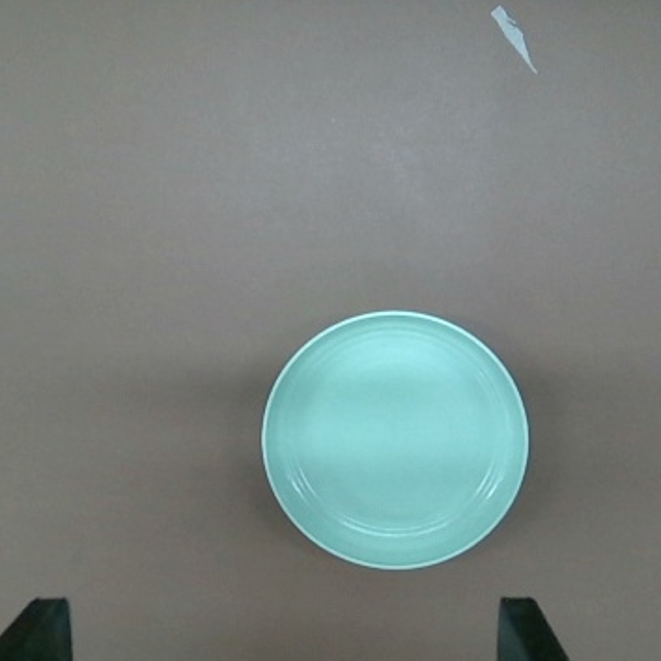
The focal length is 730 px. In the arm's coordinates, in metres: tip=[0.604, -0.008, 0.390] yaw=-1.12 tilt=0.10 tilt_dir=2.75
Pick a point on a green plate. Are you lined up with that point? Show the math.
Green plate: at (394, 439)
Spot straight below the gripper: (359, 341)
Gap right in the image: about 0.027 m
Gap up in the image: about -0.077 m
Image right, in the arm's axes = (cos(yaw), sin(yaw)) = (cos(-1.12), sin(-1.12)) = (0.436, -0.900)
Image up, in the arm's axes = (-sin(yaw), cos(yaw)) = (0.900, 0.436)
Move = gap right * image right + gap up * image up = 0.027 * (0.436, -0.900) + (-0.077) * (0.900, 0.436) = (-0.058, -0.058) m
Target = tip + move = (0.604, -0.008) + (-0.058, -0.058) = (0.546, -0.066) m
Distance to move = sqrt((-0.058)^2 + (-0.058)^2) = 0.082 m
Lined up (within 0.02 m)? 0.082 >= 0.02, so no
